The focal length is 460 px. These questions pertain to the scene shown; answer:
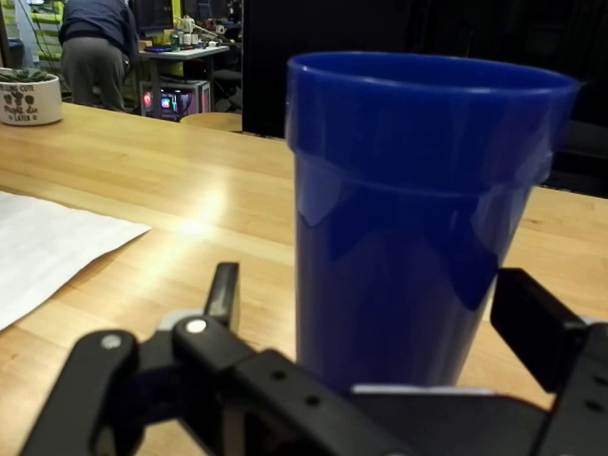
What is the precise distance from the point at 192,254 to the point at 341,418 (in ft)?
0.894

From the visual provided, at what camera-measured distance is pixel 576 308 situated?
309 mm

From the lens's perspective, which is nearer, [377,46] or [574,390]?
[574,390]

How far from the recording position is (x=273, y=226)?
391mm

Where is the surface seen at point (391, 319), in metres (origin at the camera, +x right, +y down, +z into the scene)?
(0.026, 0.027, 0.139)

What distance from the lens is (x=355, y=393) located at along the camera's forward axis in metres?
0.095

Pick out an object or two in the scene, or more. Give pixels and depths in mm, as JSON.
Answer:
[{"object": "blue cup", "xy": [401, 253], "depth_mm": 127}]

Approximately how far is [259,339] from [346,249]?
141mm

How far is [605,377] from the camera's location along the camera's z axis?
0.306ft

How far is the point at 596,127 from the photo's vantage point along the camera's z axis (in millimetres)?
949

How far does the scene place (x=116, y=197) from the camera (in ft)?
1.372

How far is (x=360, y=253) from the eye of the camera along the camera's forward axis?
5.15 inches

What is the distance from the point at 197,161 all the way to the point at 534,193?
0.368 m

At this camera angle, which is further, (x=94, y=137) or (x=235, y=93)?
(x=235, y=93)

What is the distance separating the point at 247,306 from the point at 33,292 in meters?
0.129

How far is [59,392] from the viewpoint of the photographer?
87 mm

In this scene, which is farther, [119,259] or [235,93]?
[235,93]

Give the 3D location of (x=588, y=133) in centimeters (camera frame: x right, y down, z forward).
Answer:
(57.1, -18.9, 96.2)
